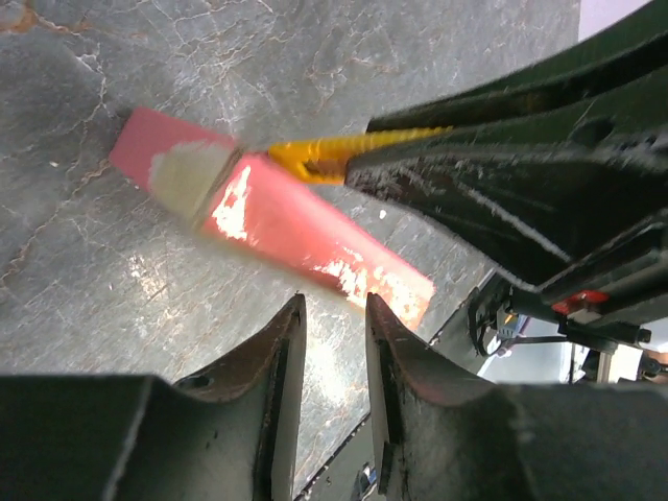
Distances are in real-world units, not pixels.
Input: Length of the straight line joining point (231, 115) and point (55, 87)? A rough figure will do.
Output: Approximately 70 millimeters.
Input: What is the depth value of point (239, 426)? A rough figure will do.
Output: Approximately 47 millimeters.
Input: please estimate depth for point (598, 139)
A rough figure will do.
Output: Approximately 93 millimeters.
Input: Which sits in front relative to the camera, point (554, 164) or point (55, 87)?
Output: Point (554, 164).
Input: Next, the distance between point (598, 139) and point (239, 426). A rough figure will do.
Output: Approximately 96 millimeters.
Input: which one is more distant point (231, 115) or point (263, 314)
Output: Point (263, 314).
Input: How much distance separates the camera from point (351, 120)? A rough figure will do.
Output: Approximately 251 millimeters.
